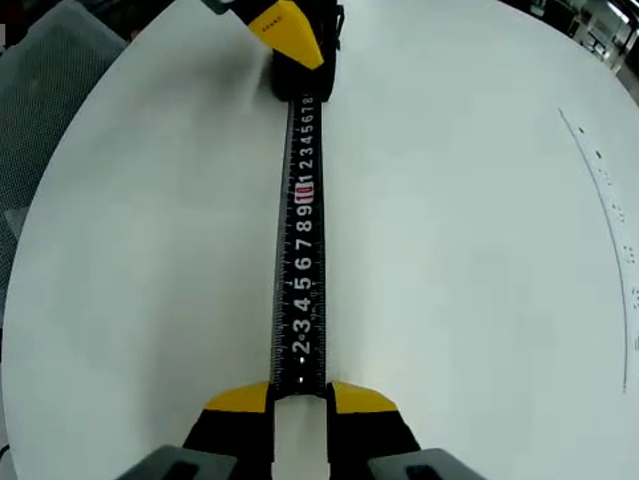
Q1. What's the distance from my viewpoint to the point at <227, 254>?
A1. 0.150 m

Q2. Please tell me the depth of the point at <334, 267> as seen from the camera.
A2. 0.147 m

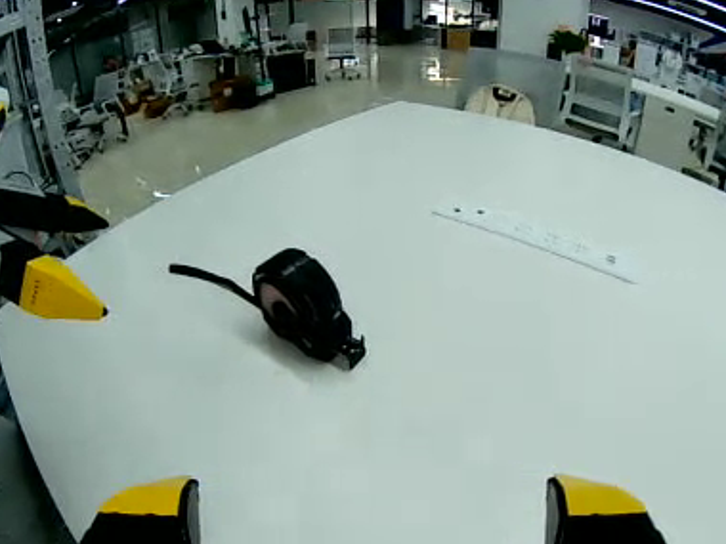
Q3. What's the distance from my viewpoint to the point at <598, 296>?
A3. 0.405 m

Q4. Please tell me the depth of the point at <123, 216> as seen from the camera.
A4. 2.370 m

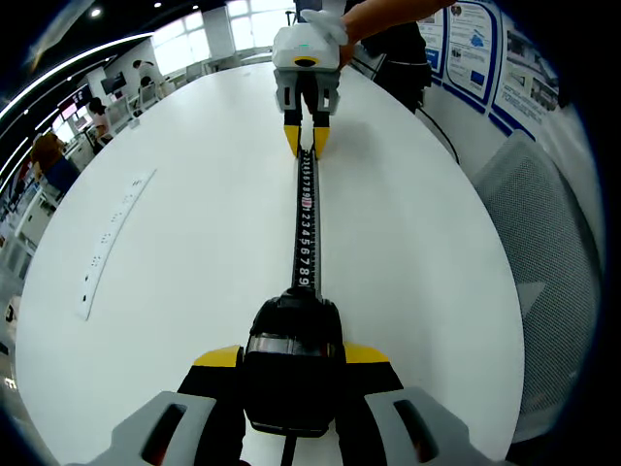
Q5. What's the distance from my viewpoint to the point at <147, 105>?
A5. 1.797 m

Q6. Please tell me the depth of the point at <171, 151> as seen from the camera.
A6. 0.336 m

